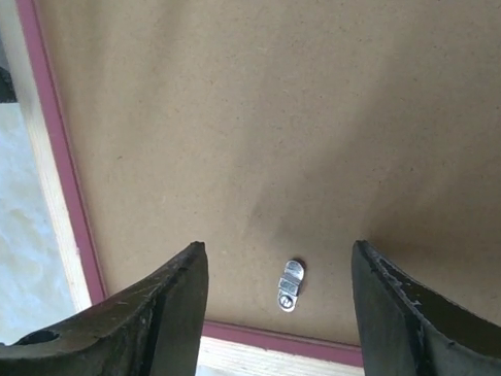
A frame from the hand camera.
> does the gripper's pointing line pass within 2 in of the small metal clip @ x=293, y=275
yep
